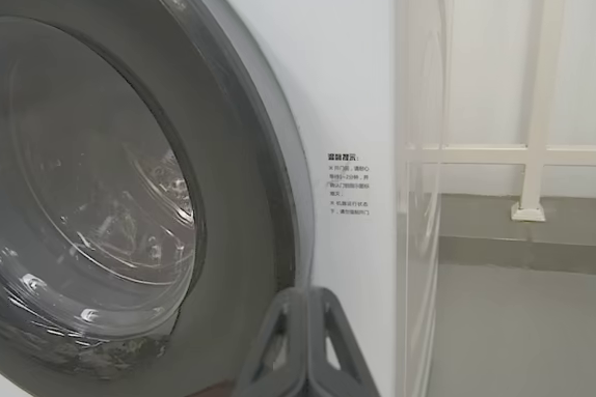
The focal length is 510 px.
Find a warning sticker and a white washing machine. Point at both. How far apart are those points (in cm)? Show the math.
Warning sticker: at (347, 170), depth ~ 34.7 cm
White washing machine: at (98, 20), depth ~ 33.0 cm
Gap across the image ~ 19.1 cm
Depth gap = 34.7 - 33.0 = 1.7 cm
Total distance = sqrt(gap across the image**2 + depth gap**2) = sqrt(19.1**2 + 1.7**2) = 19.2 cm
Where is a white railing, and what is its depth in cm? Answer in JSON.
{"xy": [536, 154], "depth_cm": 105.8}
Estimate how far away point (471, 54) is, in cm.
104.2
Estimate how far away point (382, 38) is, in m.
0.305
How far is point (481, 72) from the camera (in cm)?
105.0
